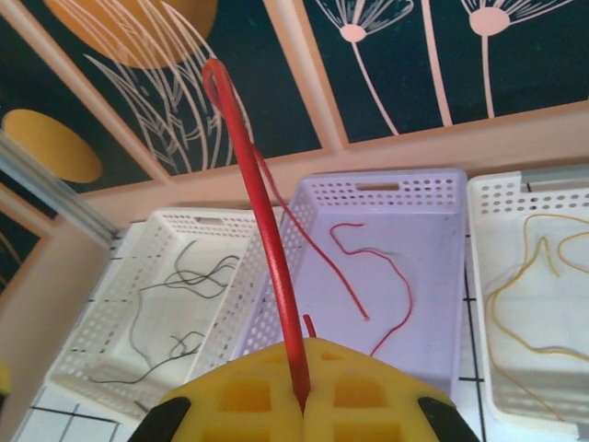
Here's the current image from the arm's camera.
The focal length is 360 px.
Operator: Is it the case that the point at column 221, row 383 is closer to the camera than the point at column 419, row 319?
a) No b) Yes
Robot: b) Yes
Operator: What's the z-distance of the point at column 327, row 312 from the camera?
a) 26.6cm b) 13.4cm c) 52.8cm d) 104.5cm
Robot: c) 52.8cm
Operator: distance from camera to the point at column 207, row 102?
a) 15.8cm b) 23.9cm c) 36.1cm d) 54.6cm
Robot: d) 54.6cm
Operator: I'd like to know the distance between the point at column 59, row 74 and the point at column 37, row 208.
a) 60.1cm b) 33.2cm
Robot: b) 33.2cm
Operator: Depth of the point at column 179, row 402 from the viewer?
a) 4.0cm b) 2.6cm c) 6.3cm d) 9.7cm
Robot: c) 6.3cm
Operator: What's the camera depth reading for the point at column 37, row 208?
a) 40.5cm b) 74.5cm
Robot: b) 74.5cm
